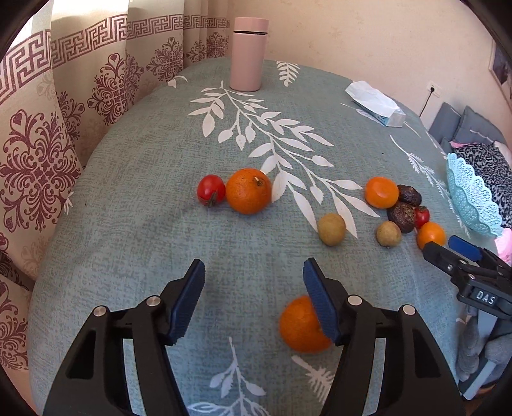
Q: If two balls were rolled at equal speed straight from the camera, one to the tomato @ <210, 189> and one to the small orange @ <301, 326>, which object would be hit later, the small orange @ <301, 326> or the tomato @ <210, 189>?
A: the tomato
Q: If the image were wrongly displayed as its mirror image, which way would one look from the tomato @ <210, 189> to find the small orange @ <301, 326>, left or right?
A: left
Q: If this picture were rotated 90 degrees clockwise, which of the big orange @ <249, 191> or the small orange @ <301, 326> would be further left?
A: the small orange
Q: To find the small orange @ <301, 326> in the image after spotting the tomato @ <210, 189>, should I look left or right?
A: right
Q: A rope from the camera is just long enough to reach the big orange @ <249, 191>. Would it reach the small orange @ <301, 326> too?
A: yes
